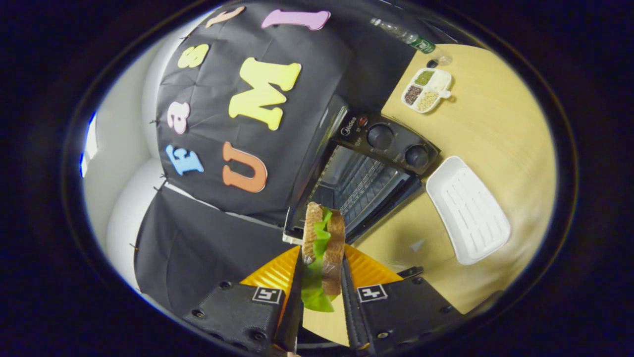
> For this image, determine the depth of the spot at pixel x=220, y=109. Measure in centimeters.
roughly 60.0 centimetres
> Which has the lower depth value, the spot at pixel x=412, y=228 or the spot at pixel x=309, y=120?
the spot at pixel x=412, y=228
> How far away does the spot at pixel x=242, y=215 sit from the point where this was shot? Measure in centimeters.
roughly 113.3 centimetres
> distance the spot at pixel x=249, y=130 and the spot at pixel x=309, y=120
Measure in centimeters.
roughly 29.9 centimetres
> Find the distance between the spot at pixel x=412, y=234 and the camera. Measure in centimeters.
roughly 23.4 centimetres
> Distance, the spot at pixel x=412, y=228 to the spot at pixel x=412, y=234? Measure in centimeters.
roughly 1.3 centimetres
